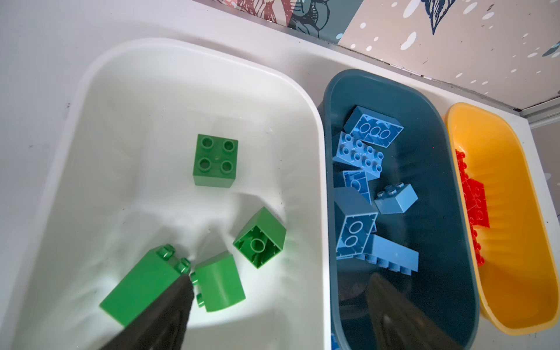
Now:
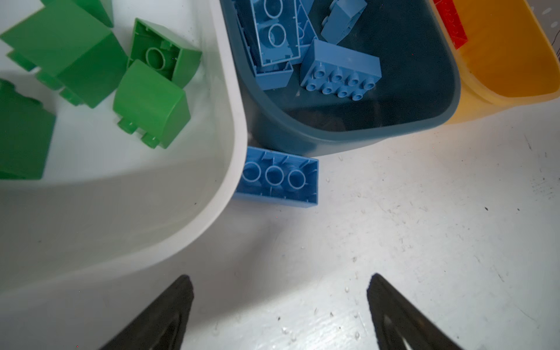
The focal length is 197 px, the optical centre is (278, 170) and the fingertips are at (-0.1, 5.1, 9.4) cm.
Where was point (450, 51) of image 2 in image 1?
[476, 284]
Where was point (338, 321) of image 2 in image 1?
out of view
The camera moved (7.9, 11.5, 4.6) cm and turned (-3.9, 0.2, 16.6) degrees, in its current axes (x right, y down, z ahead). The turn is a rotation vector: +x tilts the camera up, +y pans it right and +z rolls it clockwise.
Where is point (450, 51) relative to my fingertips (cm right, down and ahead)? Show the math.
Match in image 1: (476, 284)
Lens distortion: small, but non-square pixels can throw off triangulation
Estimated depth ≈ 14.7 cm
Right of the camera ≈ 12.9 cm
Down from the camera ≈ -8.3 cm
From the fingertips = (right, down, depth) - fingertips = (12.9, -8.3, 14.7) - (-0.1, 5.1, 9.4) = (13.0, -13.4, 5.3) cm
Between the fingers? no
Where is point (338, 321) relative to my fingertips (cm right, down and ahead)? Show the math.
Match in image 1: out of view, so can't triangulate
Estimated depth ≈ 14.3 cm
Right of the camera ≈ 4.3 cm
Down from the camera ≈ 10.2 cm
From the fingertips = (right, down, depth) - fingertips = (4.3, 10.2, 14.3) - (-0.1, 5.1, 9.4) = (4.4, 5.1, 4.9) cm
Between the fingers? no
